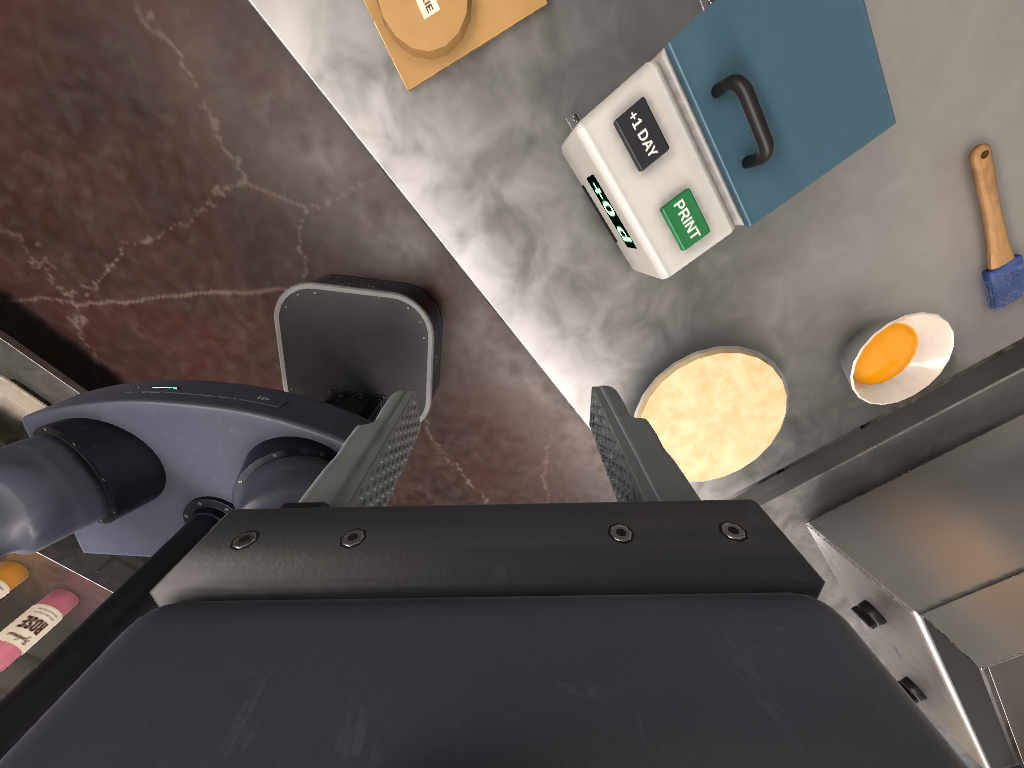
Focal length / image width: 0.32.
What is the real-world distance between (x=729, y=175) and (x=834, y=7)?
119 mm

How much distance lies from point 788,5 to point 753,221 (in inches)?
5.66

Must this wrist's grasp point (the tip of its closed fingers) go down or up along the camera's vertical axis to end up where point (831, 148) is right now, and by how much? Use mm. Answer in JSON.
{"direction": "up", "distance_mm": 206}

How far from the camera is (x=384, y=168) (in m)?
0.380

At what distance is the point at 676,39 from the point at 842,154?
170 mm

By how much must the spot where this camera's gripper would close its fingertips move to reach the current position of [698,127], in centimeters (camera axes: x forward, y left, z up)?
(13.5, -15.8, 22.3)

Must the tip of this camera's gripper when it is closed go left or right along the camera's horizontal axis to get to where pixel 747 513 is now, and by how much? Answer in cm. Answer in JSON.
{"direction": "right", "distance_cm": 5.0}

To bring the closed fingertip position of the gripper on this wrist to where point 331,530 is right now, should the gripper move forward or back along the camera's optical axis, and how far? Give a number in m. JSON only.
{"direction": "back", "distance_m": 0.093}

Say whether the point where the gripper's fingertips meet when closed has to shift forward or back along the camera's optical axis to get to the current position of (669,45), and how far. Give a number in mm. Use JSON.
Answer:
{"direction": "forward", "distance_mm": 106}

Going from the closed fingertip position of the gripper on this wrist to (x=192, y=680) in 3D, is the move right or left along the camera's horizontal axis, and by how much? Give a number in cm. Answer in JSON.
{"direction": "left", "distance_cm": 3.8}

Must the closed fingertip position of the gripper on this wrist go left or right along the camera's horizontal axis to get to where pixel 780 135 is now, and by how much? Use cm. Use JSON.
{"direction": "right", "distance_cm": 22.3}

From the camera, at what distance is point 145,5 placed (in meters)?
0.981

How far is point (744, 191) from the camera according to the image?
310 mm

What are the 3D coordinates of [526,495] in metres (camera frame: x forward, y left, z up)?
(1.702, -0.068, -0.526)

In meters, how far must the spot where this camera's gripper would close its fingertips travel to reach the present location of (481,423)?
1.389

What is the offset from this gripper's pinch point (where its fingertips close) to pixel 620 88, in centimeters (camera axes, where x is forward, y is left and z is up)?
(12.6, -9.1, 24.8)

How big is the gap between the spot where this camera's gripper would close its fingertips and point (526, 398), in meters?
1.336

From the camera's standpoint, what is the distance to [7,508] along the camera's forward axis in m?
0.423

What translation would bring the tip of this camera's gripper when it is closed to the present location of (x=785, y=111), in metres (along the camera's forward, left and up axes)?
(0.125, -0.222, 0.228)

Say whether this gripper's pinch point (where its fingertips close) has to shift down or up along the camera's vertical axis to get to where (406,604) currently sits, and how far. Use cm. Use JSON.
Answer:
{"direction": "down", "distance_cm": 2.3}
